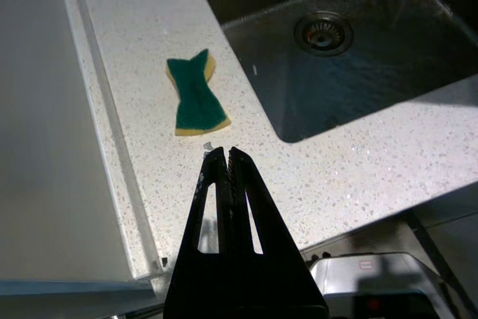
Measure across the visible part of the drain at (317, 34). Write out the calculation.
Physical span ≈ 11.6 cm
Edge pixels: (294, 34), (352, 34)
Span in the image = 352 − 294 = 58 px
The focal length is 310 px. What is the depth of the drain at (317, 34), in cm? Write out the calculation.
Distance from the camera = focal length × physical span / span in the image = 310 × 11.6 / 58 = 62.0 cm
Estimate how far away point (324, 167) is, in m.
0.31
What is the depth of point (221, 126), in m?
0.34
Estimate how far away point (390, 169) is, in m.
0.29
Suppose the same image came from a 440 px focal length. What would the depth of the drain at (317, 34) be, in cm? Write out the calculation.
Distance from the camera = focal length × physical span / span in the image = 440 × 11.6 / 58 = 88.0 cm
